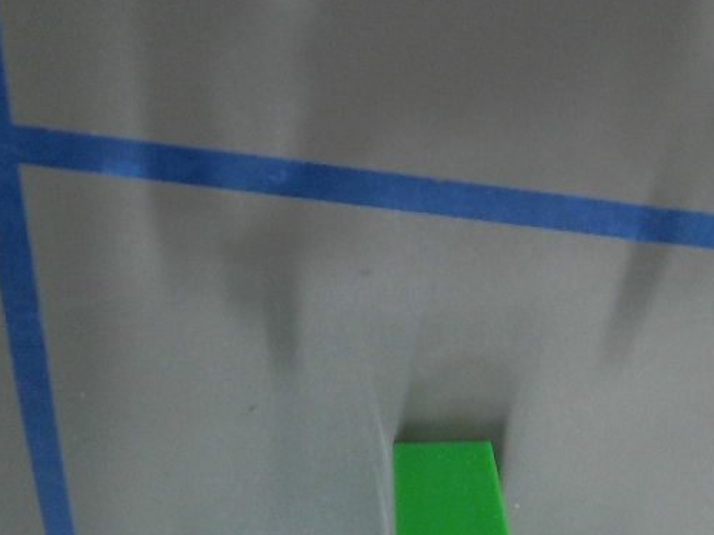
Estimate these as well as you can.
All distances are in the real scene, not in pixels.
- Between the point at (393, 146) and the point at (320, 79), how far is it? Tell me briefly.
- I get 23 mm.
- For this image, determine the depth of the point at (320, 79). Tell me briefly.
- Roughly 151 mm from the viewpoint.
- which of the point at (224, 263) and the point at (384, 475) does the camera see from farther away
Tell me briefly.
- The point at (384, 475) is more distant.
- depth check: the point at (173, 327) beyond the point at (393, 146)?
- Yes
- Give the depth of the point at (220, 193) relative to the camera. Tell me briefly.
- Its depth is about 167 mm.
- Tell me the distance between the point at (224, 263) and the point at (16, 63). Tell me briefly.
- They're about 66 mm apart.
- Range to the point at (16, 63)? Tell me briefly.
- 151 mm from the camera.
